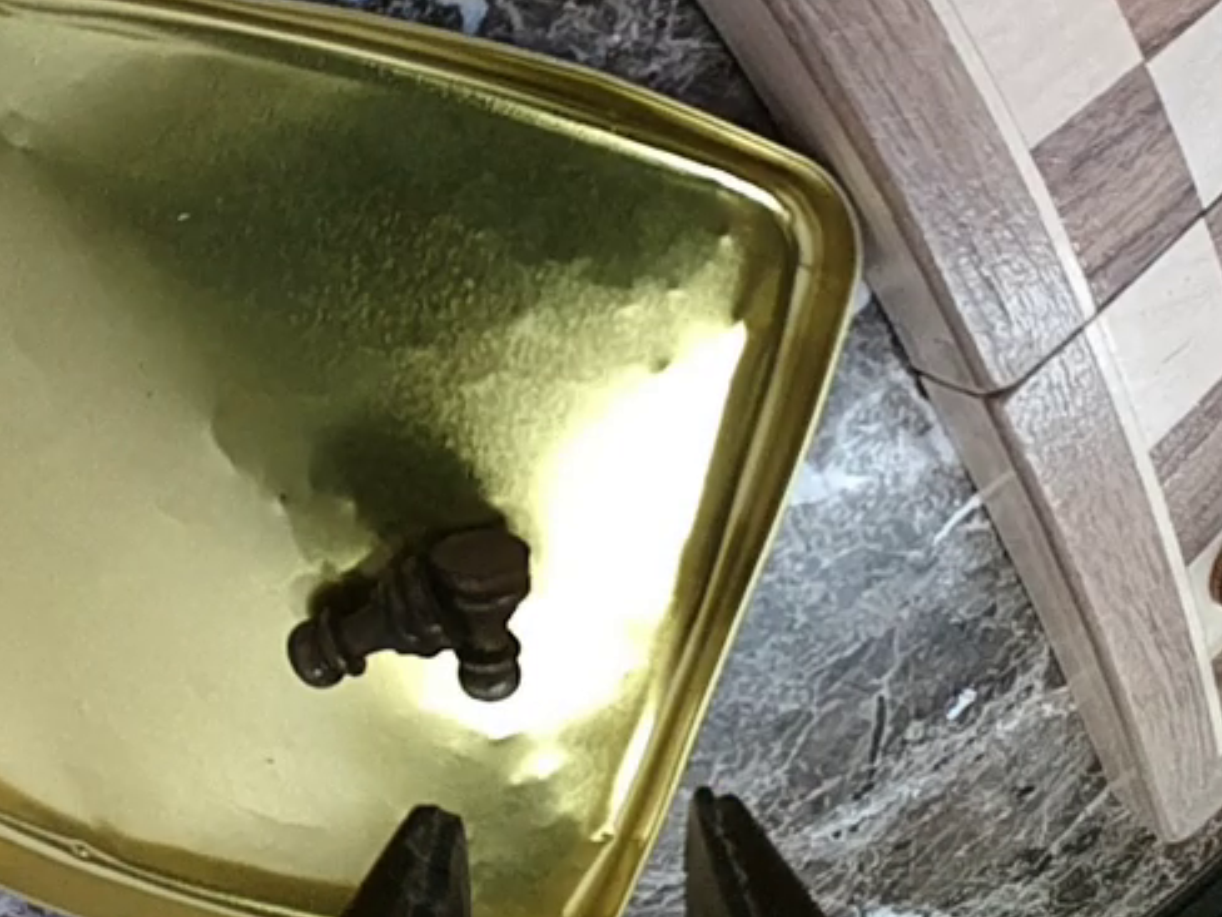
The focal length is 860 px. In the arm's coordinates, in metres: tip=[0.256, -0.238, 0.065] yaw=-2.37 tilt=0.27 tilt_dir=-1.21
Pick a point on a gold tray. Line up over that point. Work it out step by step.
Gold tray: at (191, 291)
Going straight down, the gripper lands at: (541, 644)
Error right in the picture ≈ -0.054 m
Error up in the picture ≈ 0.062 m
Picture right, in the arm's axes = (cos(yaw), sin(yaw)) = (cos(-2.37), sin(-2.37)) = (-0.717, -0.697)
Picture up, in the arm's axes = (-sin(yaw), cos(yaw)) = (0.697, -0.717)
Move = error right × picture right + error up × picture up = -0.054 × (-0.717, -0.697) + 0.062 × (0.697, -0.717) = (0.082, -0.007) m
Target = tip + move = (0.256, -0.238) + (0.082, -0.007) = (0.338, -0.245) m
Length of the move = √(0.082² + (-0.007)²) = 0.082 m
Already lined up (within 0.02 m)? 0.082 ≥ 0.02, so no
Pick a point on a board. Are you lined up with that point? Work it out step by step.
Board: at (1065, 13)
Going straight down, the gripper lands at: (541, 644)
Error right in the picture ≈ 0.080 m
Error up in the picture ≈ 0.104 m
Picture right, in the arm's axes = (cos(yaw), sin(yaw)) = (cos(-2.37), sin(-2.37)) = (-0.717, -0.697)
Picture up, in the arm's axes = (-sin(yaw), cos(yaw)) = (0.697, -0.717)
Move = error right × picture right + error up × picture up = 0.080 × (-0.717, -0.697) + 0.104 × (0.697, -0.717) = (0.015, -0.130) m
Target = tip + move = (0.256, -0.238) + (0.015, -0.130) = (0.271, -0.368) m
Length of the move = √(0.015² + (-0.130)²) = 0.131 m
Lined up (within 0.02 m)? 0.131 ≥ 0.02, so no
